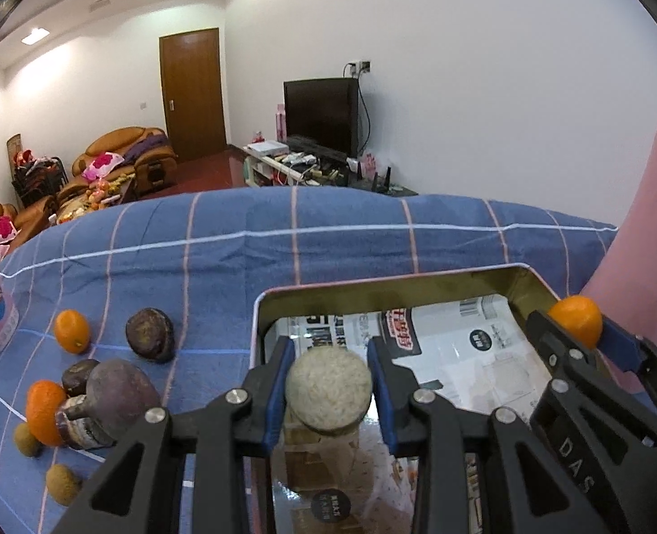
Q1. Tell me which of the point at x=381, y=154 and the dark brown wrinkled fruit at x=149, y=335 is more distant from the lens.
[A] the point at x=381, y=154 [B] the dark brown wrinkled fruit at x=149, y=335
A1. A

Q2. Out of the blue checked cloth at x=248, y=256 and the shallow rectangular gold metal tin at x=382, y=285, which is closer in?
[A] the shallow rectangular gold metal tin [B] the blue checked cloth
A2. A

Q3. Compute the depth of the point at x=111, y=341 in camera coordinates.
[A] 3 cm [B] 10 cm [C] 6 cm [D] 17 cm
A3. D

